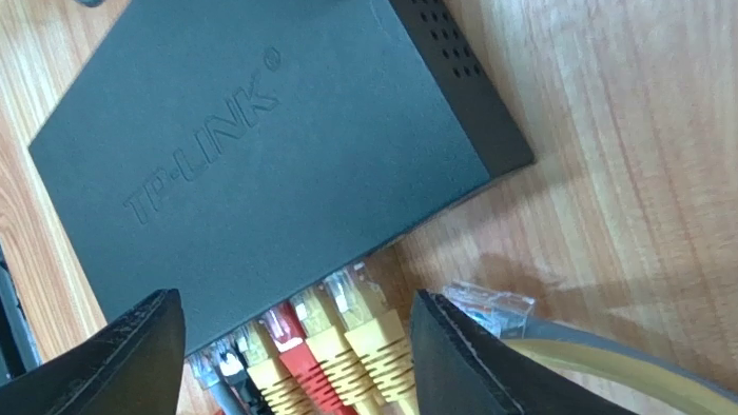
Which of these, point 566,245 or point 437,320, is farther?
point 566,245

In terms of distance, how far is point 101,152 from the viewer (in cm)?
21.8

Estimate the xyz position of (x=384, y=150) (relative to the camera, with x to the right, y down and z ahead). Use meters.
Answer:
(0.003, -0.013, 0.156)

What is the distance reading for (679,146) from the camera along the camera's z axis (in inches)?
5.83

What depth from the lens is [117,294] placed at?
231 mm

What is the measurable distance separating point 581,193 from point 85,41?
192 millimetres

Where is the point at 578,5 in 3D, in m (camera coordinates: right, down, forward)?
(0.045, -0.043, 0.153)

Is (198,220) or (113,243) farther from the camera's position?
(113,243)

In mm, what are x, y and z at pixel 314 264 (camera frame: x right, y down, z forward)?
(-14, 15, 173)

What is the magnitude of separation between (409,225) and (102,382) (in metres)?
0.08

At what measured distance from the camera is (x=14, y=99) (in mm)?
292

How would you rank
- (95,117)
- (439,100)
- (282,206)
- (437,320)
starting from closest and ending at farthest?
(437,320), (439,100), (282,206), (95,117)

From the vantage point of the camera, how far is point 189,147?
0.630 feet

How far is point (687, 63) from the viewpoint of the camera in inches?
5.66

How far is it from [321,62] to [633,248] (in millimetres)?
82

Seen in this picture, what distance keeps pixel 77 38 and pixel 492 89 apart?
0.17 m

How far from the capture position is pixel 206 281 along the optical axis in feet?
0.65

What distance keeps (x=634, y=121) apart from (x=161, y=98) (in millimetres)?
125

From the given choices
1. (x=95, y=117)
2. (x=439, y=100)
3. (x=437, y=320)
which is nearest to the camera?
(x=437, y=320)

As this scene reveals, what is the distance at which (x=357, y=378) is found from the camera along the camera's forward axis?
185mm

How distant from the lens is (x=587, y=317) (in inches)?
6.57

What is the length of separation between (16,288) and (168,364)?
0.25 m

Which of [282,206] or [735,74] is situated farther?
[282,206]
